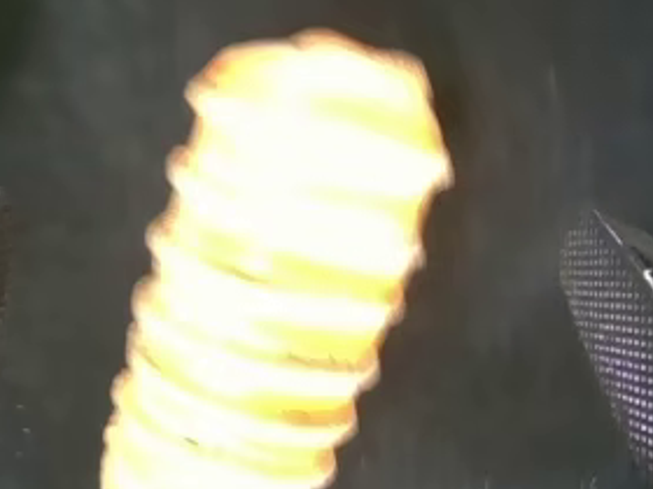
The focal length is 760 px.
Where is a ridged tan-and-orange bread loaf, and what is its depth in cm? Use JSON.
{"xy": [311, 171], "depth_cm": 16.2}
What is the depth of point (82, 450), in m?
0.236
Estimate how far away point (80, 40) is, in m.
0.191
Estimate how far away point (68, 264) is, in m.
0.213
